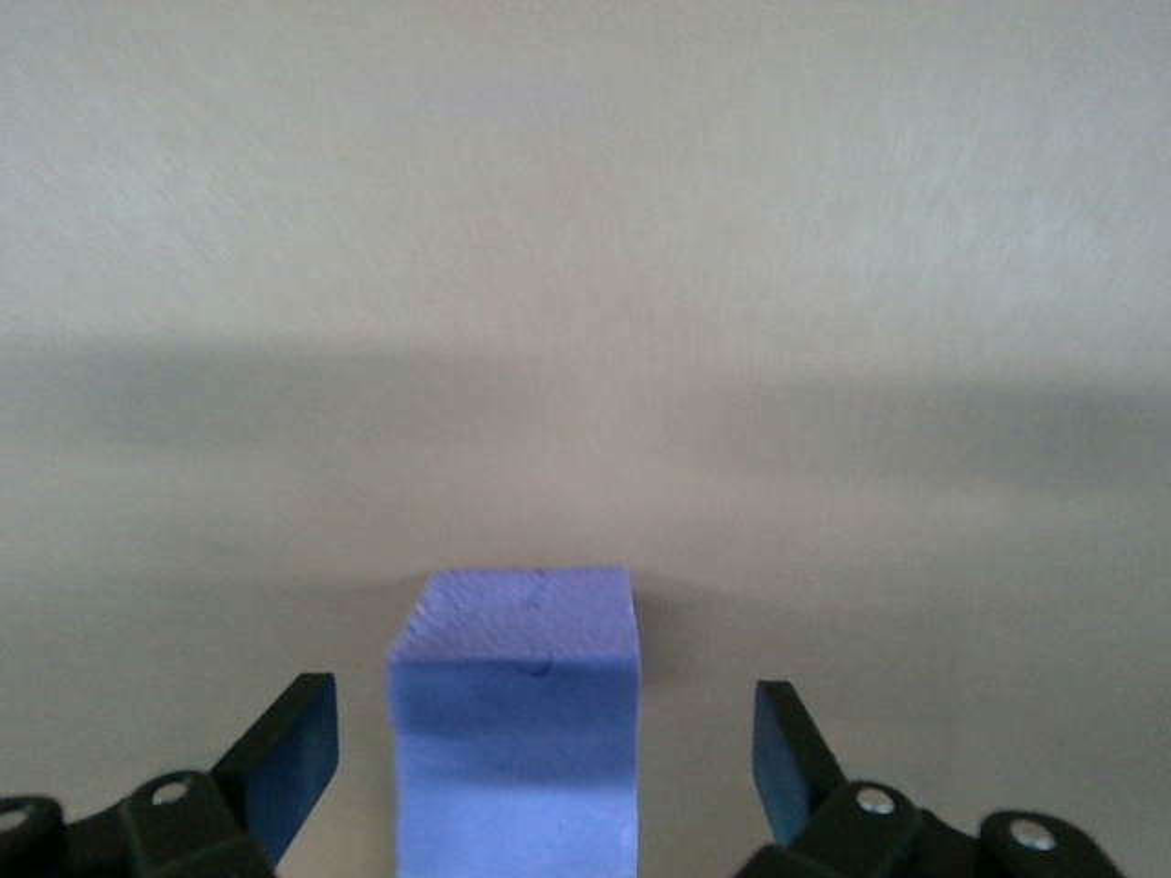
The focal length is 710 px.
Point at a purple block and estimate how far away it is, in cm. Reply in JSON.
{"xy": [515, 663], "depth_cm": 15.6}
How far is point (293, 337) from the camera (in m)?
0.20
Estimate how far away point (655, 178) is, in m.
0.19
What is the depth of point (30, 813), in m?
0.10
